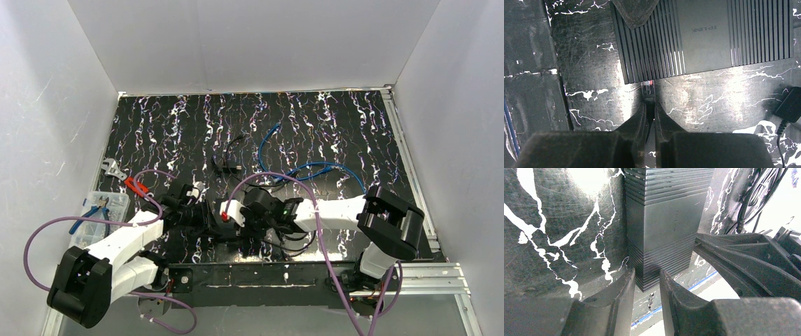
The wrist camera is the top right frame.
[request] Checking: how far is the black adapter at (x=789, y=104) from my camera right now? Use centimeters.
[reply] 14.7
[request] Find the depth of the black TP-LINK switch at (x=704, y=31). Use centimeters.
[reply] 12.6
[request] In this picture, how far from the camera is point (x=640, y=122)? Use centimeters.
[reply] 9.1
